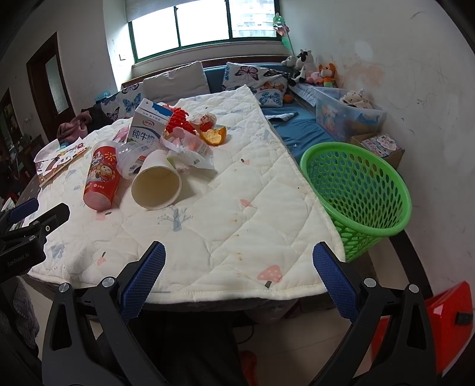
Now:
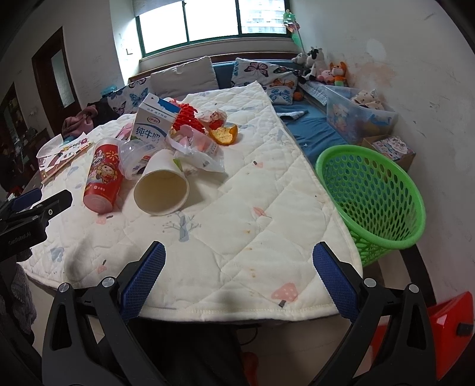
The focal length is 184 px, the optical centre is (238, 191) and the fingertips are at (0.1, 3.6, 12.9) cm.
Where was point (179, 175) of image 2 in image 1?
[172, 171]
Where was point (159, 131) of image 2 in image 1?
[154, 133]
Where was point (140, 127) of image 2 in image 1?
[136, 130]
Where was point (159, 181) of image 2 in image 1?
[154, 179]
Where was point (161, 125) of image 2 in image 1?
[155, 128]
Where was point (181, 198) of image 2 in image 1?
[174, 193]
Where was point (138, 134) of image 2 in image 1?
[134, 136]
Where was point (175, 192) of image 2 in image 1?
[168, 188]
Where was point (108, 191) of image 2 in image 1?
[107, 189]
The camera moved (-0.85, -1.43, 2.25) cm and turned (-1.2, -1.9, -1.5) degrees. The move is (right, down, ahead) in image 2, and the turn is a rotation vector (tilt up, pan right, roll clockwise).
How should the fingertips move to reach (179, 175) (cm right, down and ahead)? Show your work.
In image 1: (172, 171)
Lens distortion: small
Corrected for the turn = (172, 171) rotated by (1.2, 1.9, 1.5) degrees = (179, 166)
Shift in y = 166 − 175 = -9 px, too small to triangulate
Depth ≈ 20.8 cm
Right of the camera ≈ -7.0 cm
Down from the camera ≈ -2.0 cm
Offset = (right, down, depth) − fingertips = (-7.0, -2.0, 20.8) − (0.1, 3.6, 12.9) = (-7.1, -5.6, 7.9) cm
Would the fingertips close on that exact spot? no
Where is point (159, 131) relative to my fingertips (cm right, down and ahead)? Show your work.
In image 1: (154, 133)
Lens distortion: too large to triangulate
Depth ≈ 26.8 cm
Right of the camera ≈ -12.9 cm
Down from the camera ≈ -9.8 cm
Offset = (right, down, depth) − fingertips = (-12.9, -9.8, 26.8) − (0.1, 3.6, 12.9) = (-13.0, -13.4, 13.9) cm
Would the fingertips close on that exact spot? no
